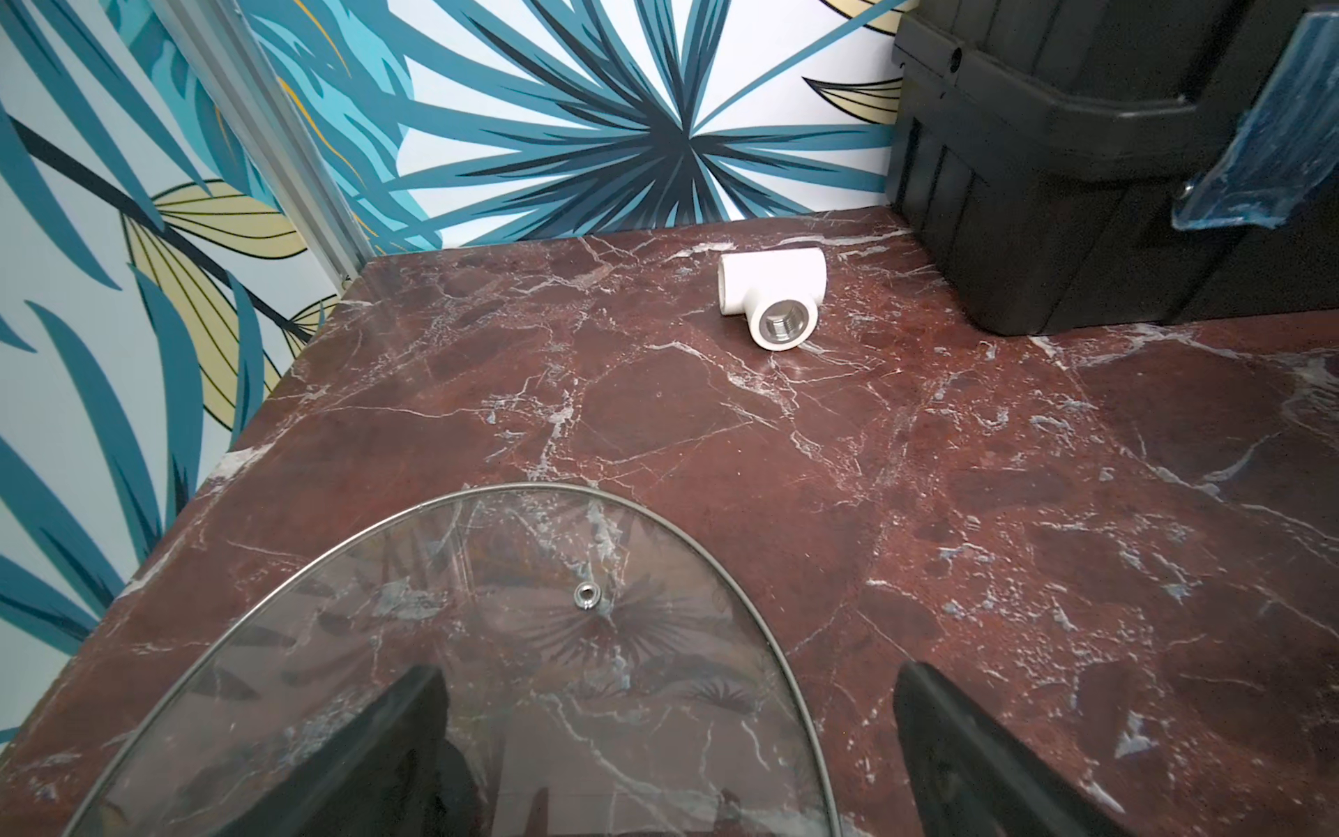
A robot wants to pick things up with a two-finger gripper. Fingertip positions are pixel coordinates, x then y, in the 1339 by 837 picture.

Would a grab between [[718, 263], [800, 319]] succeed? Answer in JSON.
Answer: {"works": false, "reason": "finger_hits_object"}

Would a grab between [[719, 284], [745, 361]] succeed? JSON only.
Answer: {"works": true}

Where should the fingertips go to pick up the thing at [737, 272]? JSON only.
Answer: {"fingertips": [[699, 297], [844, 318]]}

